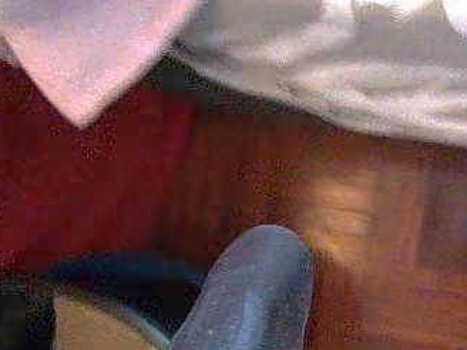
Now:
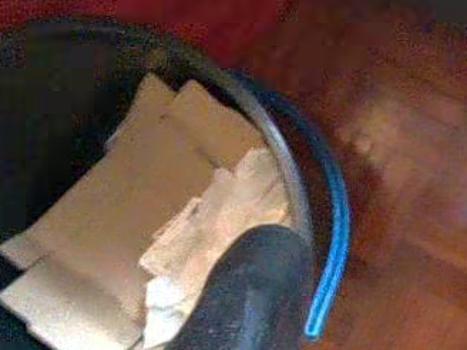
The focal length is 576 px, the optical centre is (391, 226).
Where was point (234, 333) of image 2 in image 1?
on the gripper
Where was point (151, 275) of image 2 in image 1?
out of view
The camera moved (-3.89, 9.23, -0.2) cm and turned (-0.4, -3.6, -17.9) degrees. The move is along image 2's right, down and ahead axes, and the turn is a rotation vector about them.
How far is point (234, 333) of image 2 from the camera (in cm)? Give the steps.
Same point in image 1: it moves with the camera, so can't triangulate
Depth by eye ≈ 6.6 cm
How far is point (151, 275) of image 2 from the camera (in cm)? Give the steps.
Same point in image 1: out of view, so can't triangulate
Depth by eye ≈ 49.9 cm
